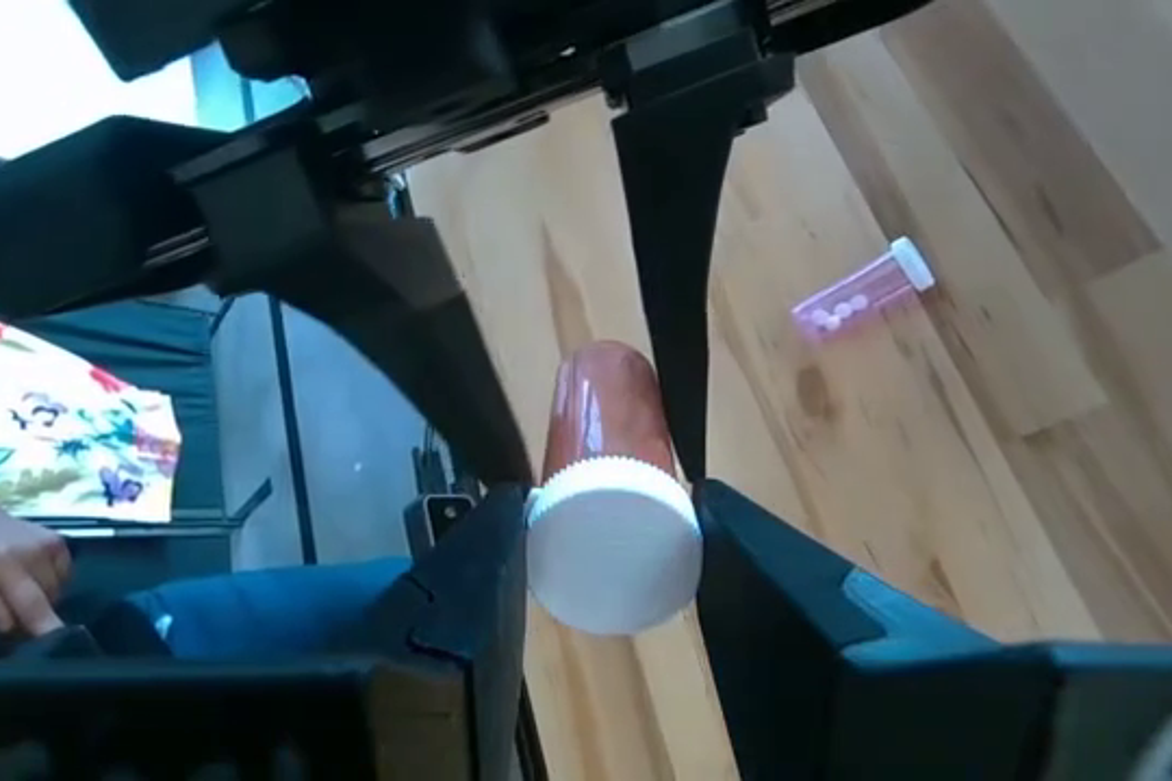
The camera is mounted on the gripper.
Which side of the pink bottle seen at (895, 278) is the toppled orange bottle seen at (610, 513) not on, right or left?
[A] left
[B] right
B
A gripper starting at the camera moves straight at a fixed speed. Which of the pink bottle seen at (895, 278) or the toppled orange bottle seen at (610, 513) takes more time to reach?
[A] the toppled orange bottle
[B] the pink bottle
B
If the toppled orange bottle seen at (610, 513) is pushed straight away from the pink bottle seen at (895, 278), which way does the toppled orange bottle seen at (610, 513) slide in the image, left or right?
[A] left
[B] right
A
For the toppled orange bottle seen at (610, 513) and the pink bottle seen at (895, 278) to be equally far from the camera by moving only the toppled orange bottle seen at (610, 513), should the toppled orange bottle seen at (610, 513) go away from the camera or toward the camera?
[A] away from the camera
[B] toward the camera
A
